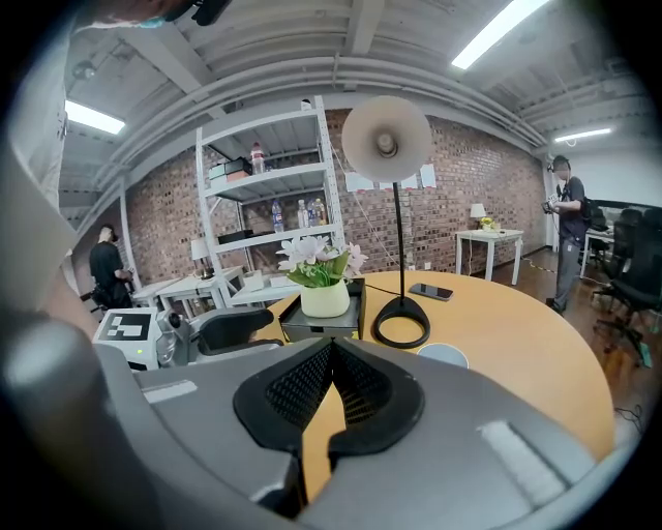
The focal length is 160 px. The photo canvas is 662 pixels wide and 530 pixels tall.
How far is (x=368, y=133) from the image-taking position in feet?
0.721

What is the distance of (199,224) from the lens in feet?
4.898

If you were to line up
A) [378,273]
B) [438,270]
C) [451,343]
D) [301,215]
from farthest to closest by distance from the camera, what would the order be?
[438,270] > [301,215] > [378,273] > [451,343]

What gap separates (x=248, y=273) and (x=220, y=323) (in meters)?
1.194

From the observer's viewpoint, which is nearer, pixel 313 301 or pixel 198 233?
pixel 313 301

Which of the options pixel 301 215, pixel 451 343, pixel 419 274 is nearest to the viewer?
pixel 451 343

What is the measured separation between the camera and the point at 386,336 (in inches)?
13.72

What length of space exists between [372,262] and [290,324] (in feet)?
4.966

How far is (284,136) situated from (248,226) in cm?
96.2

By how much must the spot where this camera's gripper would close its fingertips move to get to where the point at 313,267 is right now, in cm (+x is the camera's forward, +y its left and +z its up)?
(23.6, 3.7, 3.9)

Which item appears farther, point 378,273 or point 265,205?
point 265,205

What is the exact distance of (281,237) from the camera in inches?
40.09

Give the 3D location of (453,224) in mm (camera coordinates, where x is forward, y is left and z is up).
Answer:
(1743, -1588, 494)

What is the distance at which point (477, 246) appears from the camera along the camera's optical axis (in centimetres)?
182.0

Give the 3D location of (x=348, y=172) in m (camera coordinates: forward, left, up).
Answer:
(1.517, -0.152, 0.942)

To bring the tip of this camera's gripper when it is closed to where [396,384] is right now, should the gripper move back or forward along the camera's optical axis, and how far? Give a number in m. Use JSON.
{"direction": "back", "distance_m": 0.049}

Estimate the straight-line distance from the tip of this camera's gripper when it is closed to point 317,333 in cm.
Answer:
26.5

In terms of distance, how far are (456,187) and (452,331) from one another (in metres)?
2.213

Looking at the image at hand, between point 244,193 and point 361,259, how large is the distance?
1.263m

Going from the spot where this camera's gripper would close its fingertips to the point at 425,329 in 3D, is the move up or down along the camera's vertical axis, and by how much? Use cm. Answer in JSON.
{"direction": "down", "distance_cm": 11.2}

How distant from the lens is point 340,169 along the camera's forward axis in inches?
59.31

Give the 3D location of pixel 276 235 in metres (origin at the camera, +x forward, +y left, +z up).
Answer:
(1.012, 0.385, 0.175)

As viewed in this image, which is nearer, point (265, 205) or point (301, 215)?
point (301, 215)

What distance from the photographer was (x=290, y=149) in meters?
1.353

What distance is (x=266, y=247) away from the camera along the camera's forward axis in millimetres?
1605

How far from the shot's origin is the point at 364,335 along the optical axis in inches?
14.39

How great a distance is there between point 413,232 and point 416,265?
0.416 meters
